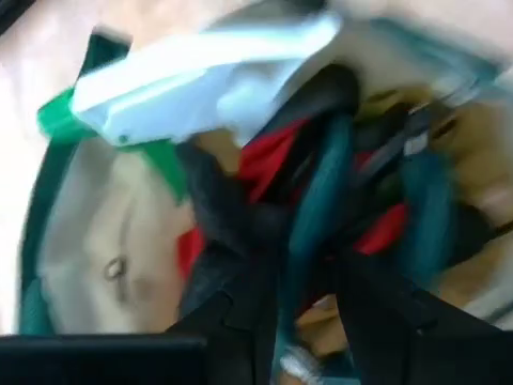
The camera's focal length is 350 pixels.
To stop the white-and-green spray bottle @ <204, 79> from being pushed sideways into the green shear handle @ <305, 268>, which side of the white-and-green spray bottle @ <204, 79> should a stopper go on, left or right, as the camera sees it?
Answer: Right
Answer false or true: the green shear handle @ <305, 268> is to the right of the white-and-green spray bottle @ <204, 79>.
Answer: True
